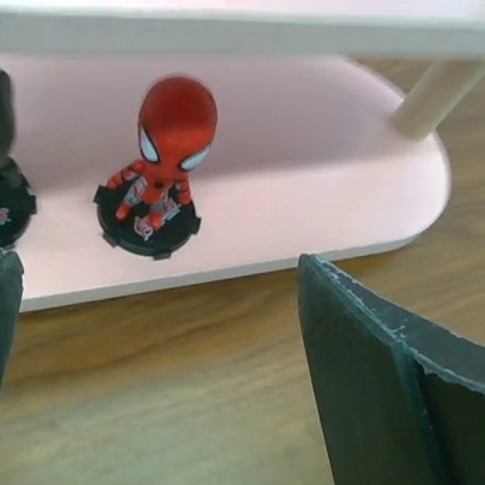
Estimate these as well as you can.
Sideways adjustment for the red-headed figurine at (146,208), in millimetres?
left by 13 millimetres
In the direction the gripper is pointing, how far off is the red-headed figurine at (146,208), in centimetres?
10.3 centimetres
